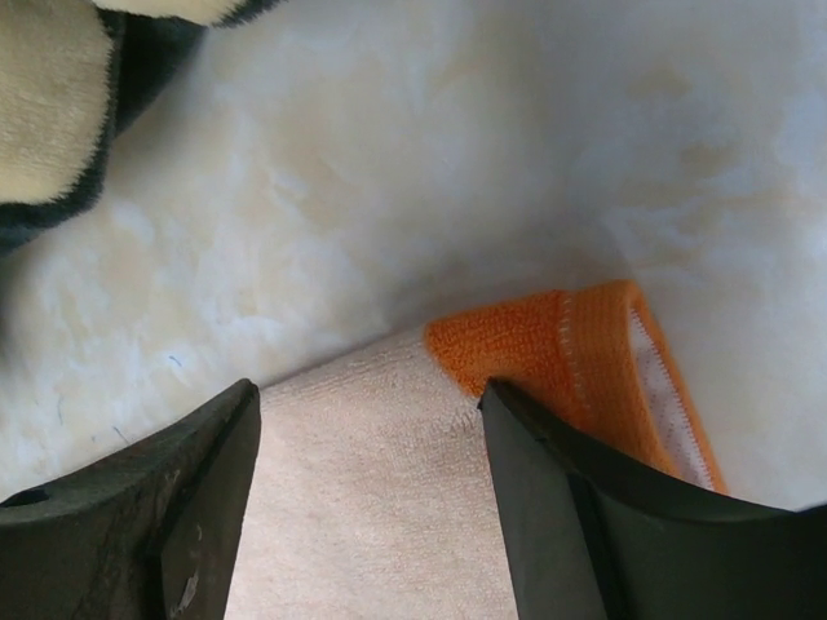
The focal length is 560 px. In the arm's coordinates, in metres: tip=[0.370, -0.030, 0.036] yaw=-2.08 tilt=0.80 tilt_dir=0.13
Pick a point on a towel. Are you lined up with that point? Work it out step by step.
Towel: at (372, 543)
Spot straight below the gripper: (409, 370)
Gap right in the picture ≈ -0.015 m
Gap up in the picture ≈ -0.067 m
Picture right, in the arm's axes = (cos(yaw), sin(yaw)) = (cos(-2.08), sin(-2.08)) = (-0.487, -0.873)
Picture up, in the arm's axes = (-sin(yaw), cos(yaw)) = (0.873, -0.487)
Move = gap right · picture right + gap up · picture up = -0.015 · (-0.487, -0.873) + (-0.067) · (0.873, -0.487) = (-0.051, 0.046) m
Target = tip + move = (0.370, -0.030) + (-0.051, 0.046) = (0.319, 0.016) m
Distance to move = √((-0.051)² + 0.046²) = 0.069 m
Lined up (within 0.02 m)? 0.069 ≥ 0.02, so no
